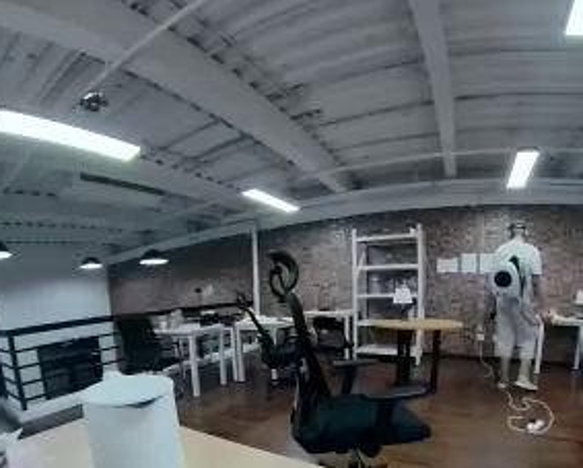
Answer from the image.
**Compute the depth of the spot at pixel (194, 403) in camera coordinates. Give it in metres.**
2.72 m

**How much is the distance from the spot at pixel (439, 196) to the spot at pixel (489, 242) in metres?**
0.94 m

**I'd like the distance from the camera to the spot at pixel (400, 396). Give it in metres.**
0.98 m

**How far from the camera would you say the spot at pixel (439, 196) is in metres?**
4.55 m

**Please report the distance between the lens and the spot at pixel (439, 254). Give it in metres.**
4.45 m

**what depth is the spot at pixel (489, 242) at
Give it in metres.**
4.16 m

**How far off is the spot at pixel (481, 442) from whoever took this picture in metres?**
1.76 m

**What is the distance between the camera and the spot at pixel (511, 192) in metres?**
4.10 m

